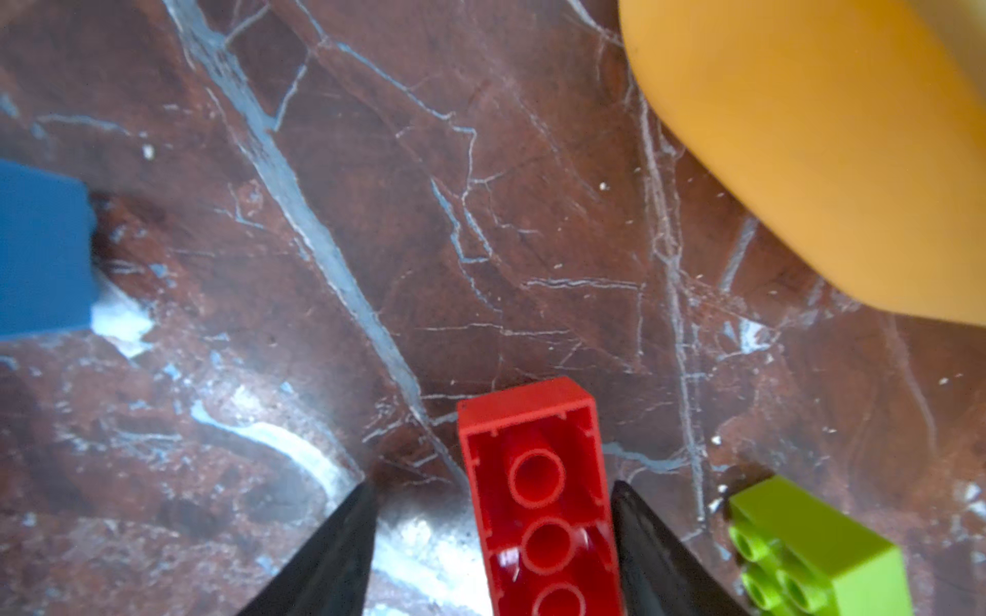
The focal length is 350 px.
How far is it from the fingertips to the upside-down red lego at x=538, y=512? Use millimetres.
17 millimetres in a straight line.
